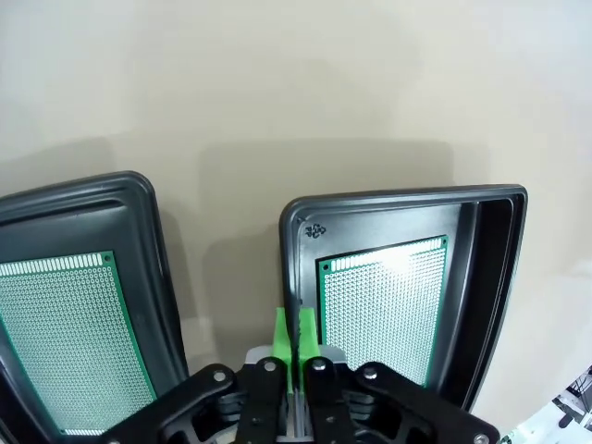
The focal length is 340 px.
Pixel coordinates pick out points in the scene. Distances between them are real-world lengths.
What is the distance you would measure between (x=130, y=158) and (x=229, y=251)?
0.06 metres

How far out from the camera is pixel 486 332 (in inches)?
6.46

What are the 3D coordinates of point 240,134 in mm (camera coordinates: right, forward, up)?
(-24, 140, 40)

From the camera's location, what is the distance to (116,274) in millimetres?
136

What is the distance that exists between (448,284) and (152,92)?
7.03 inches

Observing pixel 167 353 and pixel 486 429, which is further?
pixel 167 353

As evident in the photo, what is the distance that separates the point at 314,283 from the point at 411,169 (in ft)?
0.26

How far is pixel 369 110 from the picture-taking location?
154 mm

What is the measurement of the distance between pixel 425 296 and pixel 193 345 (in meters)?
0.12

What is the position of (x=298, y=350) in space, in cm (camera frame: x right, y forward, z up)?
(0.1, 12.3, -4.8)

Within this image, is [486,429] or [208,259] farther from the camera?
[208,259]

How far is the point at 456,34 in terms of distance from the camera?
0.16m

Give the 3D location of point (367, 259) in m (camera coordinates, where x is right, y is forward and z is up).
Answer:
(0.033, 0.152, -0.016)

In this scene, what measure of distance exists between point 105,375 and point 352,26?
221 millimetres

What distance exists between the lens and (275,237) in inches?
6.17

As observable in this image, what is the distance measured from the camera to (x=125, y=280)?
0.14 metres

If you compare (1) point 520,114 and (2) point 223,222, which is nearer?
(2) point 223,222

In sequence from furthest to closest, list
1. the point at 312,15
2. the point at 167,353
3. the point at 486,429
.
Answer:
the point at 167,353 > the point at 312,15 > the point at 486,429

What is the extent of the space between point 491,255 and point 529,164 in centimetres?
10.0

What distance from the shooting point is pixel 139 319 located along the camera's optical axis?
14.6cm

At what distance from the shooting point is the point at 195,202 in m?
0.14

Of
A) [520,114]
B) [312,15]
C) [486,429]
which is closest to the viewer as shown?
[486,429]

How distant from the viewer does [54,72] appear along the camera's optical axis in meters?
0.11
